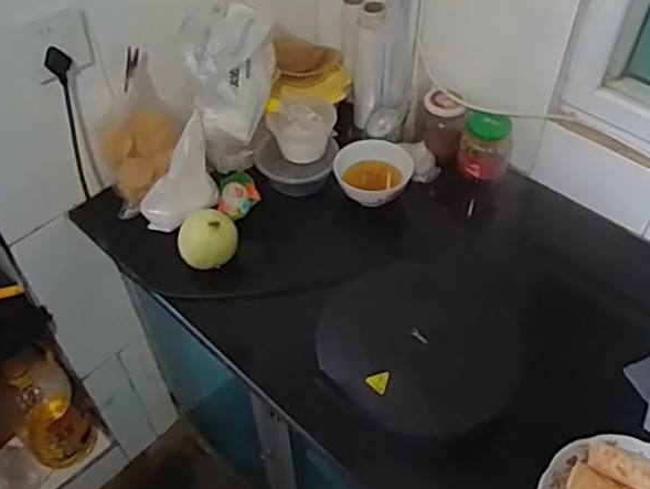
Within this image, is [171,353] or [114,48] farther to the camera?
[171,353]

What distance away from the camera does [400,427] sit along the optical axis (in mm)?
749

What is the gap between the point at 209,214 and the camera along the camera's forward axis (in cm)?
97.5

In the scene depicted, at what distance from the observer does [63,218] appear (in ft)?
3.686

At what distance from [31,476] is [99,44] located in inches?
42.76

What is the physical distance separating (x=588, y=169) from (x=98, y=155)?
2.640 ft

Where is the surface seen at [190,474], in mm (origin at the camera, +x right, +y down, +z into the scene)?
(-353, 602, 1690)

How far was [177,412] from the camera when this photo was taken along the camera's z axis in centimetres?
172.6

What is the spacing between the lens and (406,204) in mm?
1171

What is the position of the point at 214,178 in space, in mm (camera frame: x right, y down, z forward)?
(-193, -116, 1135)

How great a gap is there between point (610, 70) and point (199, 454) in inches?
52.83

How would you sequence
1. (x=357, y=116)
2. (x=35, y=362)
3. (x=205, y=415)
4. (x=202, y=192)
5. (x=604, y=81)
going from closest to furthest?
(x=604, y=81)
(x=202, y=192)
(x=357, y=116)
(x=35, y=362)
(x=205, y=415)

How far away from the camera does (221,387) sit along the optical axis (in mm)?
1790

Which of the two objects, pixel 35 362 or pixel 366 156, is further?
pixel 35 362

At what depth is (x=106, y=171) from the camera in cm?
112.2

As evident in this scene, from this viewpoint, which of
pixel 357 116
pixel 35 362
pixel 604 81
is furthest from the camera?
pixel 35 362

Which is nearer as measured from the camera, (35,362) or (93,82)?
(93,82)

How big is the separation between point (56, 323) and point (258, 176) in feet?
1.655

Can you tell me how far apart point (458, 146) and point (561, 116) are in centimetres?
17.5

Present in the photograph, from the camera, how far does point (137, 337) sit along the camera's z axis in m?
1.463

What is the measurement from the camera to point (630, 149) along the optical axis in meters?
0.981

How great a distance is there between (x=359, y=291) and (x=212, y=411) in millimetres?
1038

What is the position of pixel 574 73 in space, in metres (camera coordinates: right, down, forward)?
(0.372, -0.255, 0.975)
